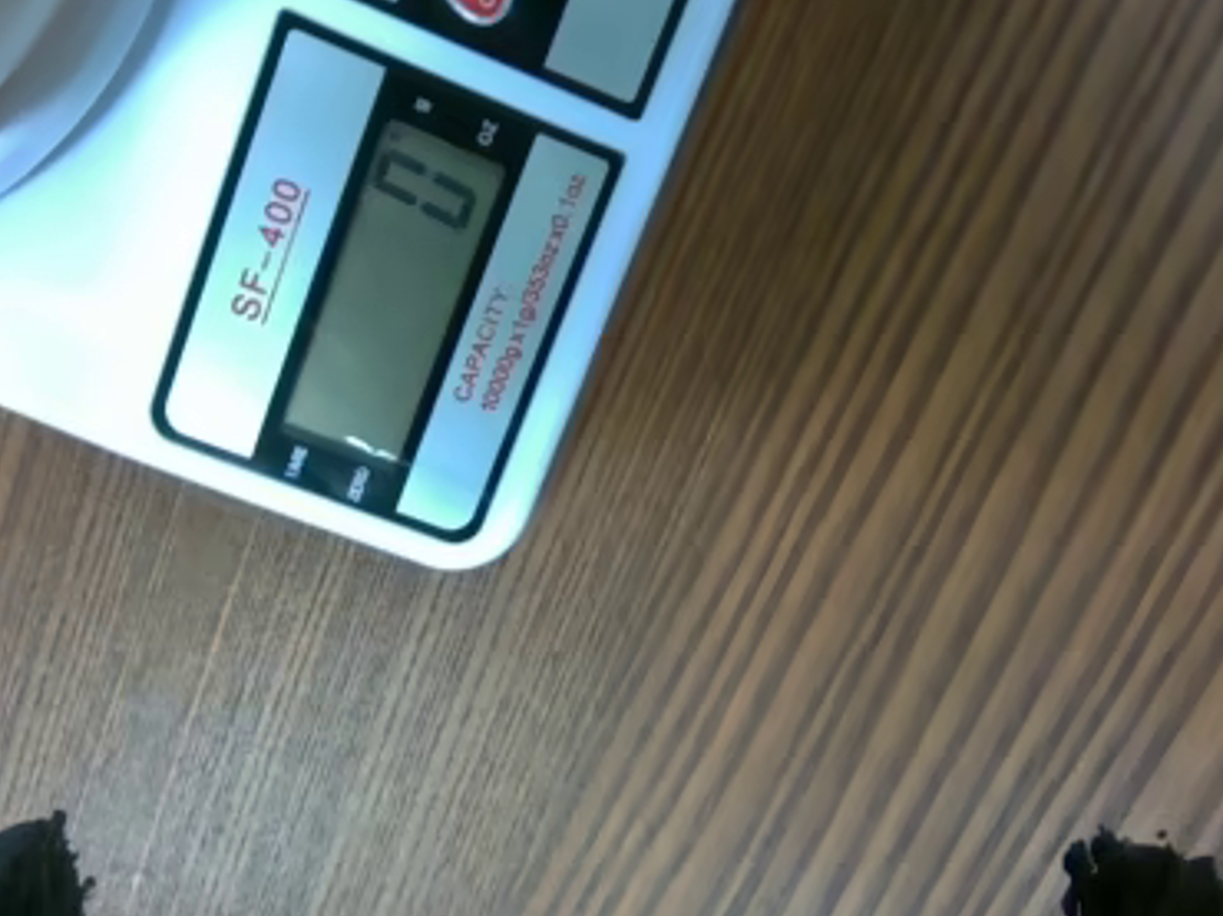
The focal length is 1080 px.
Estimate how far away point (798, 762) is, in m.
0.200
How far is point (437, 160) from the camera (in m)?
0.164
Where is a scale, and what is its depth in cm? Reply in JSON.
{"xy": [282, 292], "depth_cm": 16.7}
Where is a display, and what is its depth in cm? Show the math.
Location: (428, 193)
Endpoints: (340, 443), (446, 144)
Span in pixels = √((446 − 340)² + (443 − 144)²) = 317 px
True span ≈ 5.0 cm
Distance = focal length × true span / span in pixels = 1080 × 5.0 / 317 = 17.0 cm
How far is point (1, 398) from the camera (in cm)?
17.1
